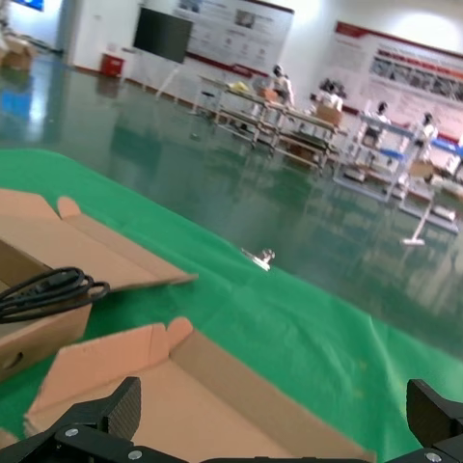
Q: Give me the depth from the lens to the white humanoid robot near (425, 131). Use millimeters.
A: 4035
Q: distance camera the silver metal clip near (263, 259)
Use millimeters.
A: 752
